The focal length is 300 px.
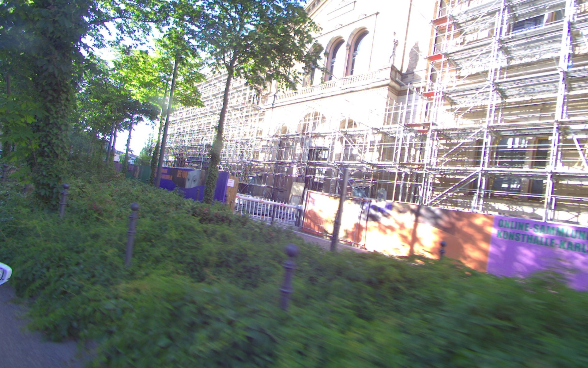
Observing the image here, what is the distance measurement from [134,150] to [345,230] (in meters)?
15.3

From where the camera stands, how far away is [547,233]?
8.51 m

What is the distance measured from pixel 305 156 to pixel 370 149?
496 cm

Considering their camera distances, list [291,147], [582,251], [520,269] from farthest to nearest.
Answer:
1. [291,147]
2. [520,269]
3. [582,251]

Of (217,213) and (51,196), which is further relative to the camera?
(217,213)

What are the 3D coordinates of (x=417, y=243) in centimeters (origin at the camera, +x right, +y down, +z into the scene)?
(443, 180, 1096)

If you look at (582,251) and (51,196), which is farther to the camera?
(582,251)

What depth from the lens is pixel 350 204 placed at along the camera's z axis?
13.5 m

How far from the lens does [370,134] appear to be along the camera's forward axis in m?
17.5

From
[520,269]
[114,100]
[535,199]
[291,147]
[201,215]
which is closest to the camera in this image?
[201,215]

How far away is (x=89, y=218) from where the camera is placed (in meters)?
5.58

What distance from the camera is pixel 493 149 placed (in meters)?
16.5

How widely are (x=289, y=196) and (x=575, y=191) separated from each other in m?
18.0

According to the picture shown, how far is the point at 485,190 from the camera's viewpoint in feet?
53.2

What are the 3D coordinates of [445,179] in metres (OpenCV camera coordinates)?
(8.85, -0.71, 17.83)

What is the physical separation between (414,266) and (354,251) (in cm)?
210

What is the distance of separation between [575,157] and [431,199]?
629 cm

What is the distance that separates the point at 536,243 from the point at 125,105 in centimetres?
2114

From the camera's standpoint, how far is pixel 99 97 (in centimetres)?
1897

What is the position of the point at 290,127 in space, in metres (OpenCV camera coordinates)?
(-0.44, -5.45, 26.26)

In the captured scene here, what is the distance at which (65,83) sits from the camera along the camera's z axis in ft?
18.3

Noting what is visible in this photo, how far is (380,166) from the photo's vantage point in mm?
18342
